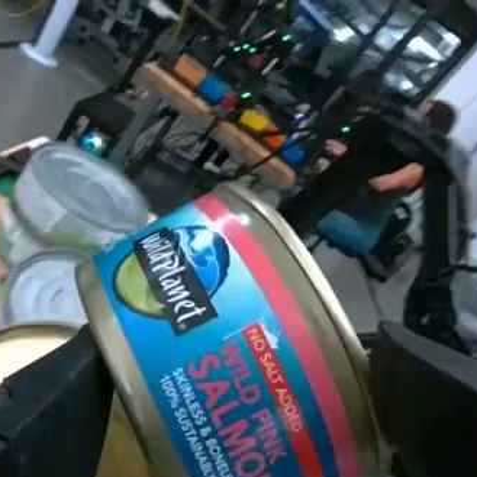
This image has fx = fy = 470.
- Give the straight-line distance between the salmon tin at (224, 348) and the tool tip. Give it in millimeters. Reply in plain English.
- From the fingertips, the distance to the salmon tin at (224, 348) comes to 22 mm.
